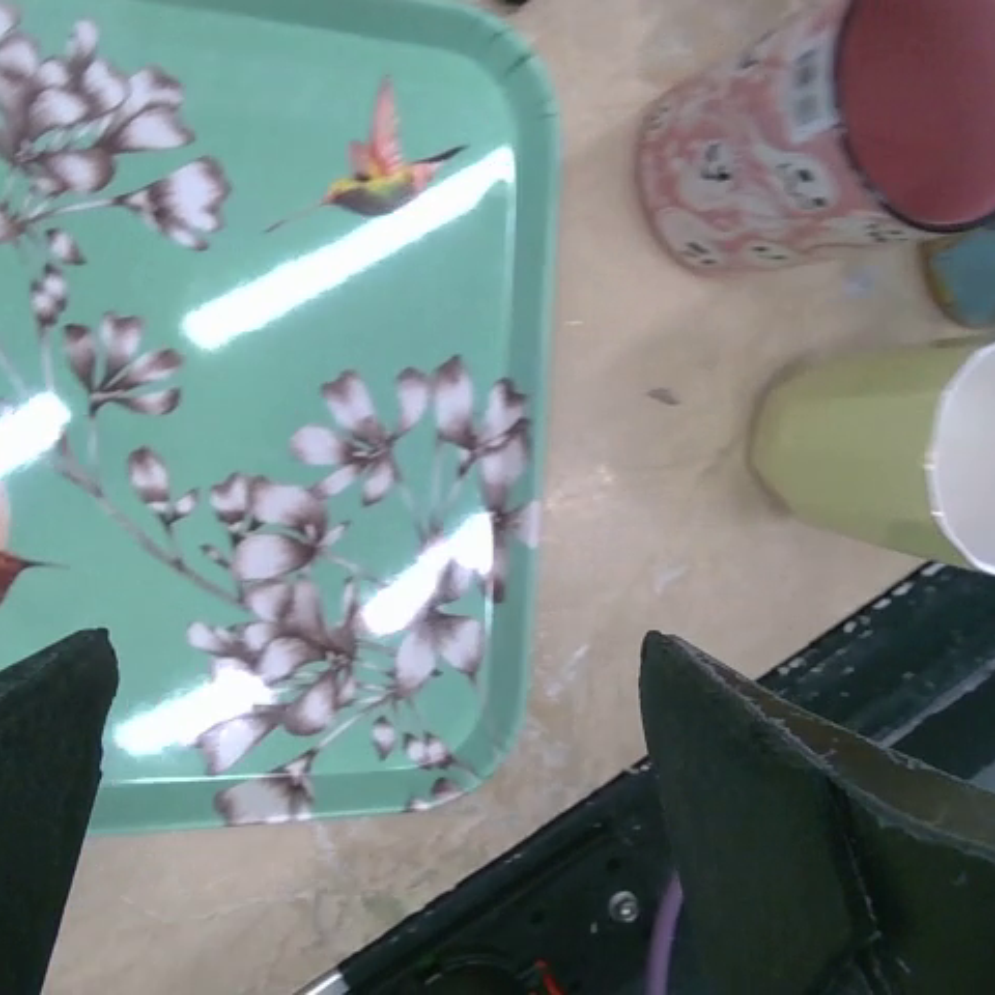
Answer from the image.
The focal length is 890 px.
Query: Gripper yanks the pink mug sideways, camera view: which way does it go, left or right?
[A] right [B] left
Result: B
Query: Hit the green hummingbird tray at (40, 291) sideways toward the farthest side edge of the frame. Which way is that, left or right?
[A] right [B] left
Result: A
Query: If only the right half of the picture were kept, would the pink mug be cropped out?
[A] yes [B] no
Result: B
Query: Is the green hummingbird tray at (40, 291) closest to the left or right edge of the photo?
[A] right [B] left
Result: B
